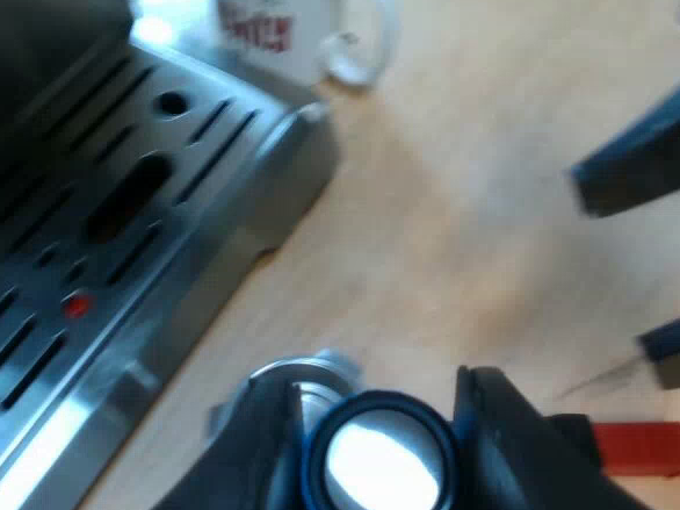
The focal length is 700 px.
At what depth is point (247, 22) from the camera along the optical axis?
40.5 centimetres

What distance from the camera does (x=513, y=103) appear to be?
0.448 meters

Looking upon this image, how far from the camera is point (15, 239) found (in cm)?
31.6

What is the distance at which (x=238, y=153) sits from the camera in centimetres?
34.4

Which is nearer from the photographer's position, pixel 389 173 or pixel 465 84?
pixel 389 173

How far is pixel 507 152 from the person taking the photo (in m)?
0.424

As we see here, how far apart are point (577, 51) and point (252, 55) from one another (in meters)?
0.218

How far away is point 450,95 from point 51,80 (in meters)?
0.233

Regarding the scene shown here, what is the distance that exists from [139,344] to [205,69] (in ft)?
0.530

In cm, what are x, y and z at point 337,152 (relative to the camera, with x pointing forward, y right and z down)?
(39.1, -0.2, -5.7)

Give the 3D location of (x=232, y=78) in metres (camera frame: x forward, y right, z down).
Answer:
(0.377, -0.057, -0.093)

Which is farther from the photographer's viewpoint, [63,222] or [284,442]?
[63,222]

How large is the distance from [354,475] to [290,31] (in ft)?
1.136

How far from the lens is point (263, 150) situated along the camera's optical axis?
0.346 meters

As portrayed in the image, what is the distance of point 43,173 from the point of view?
33.7 cm

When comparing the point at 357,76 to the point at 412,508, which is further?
the point at 357,76

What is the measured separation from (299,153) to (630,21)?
284mm

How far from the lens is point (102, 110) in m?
0.360

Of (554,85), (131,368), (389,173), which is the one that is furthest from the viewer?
(554,85)

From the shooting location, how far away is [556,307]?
1.194 feet

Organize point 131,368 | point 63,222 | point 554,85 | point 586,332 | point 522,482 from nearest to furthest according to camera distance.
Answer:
point 522,482, point 131,368, point 63,222, point 586,332, point 554,85

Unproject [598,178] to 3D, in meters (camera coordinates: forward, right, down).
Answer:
(0.216, 0.079, -0.023)

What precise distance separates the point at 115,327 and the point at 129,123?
11.4cm
